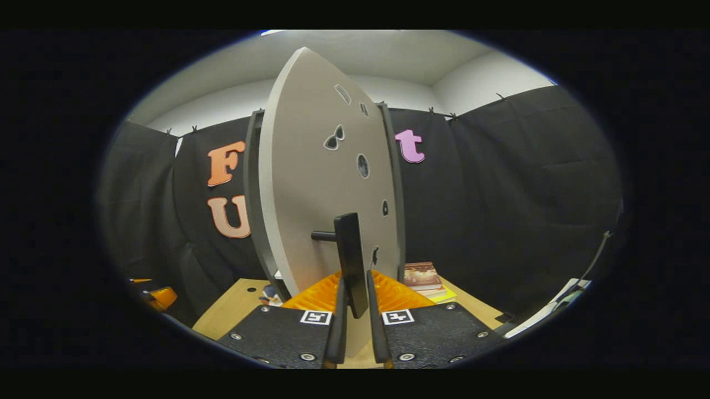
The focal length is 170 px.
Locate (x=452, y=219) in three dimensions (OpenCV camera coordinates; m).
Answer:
(0.686, 0.051, 1.038)

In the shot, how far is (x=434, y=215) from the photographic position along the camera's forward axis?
1.037 metres

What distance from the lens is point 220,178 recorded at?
2.413 feet

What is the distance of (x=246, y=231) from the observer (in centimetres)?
87.0

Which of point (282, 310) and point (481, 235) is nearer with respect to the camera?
point (282, 310)

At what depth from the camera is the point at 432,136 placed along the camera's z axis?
0.978 metres

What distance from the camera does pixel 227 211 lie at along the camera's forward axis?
800 mm

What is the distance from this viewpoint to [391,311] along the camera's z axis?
7.6cm

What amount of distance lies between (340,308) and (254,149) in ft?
1.667

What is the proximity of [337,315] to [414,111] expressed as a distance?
1352mm

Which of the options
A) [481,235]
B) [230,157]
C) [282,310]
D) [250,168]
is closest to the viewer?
[282,310]

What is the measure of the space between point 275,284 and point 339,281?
47.2cm

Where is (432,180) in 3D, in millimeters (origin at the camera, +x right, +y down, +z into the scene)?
(512, -240, 1012)

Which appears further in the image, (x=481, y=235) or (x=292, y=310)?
(x=481, y=235)

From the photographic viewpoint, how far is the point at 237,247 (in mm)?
873

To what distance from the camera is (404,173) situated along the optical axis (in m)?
1.000

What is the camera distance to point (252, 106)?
0.739m

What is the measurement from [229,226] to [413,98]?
1.745 m

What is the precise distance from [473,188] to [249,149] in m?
1.324

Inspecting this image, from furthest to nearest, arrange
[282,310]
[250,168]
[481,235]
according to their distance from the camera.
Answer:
[481,235], [250,168], [282,310]

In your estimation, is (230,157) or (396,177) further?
(230,157)

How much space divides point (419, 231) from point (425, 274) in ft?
1.246

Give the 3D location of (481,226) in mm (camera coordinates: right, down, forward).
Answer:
(944, 120, 966)
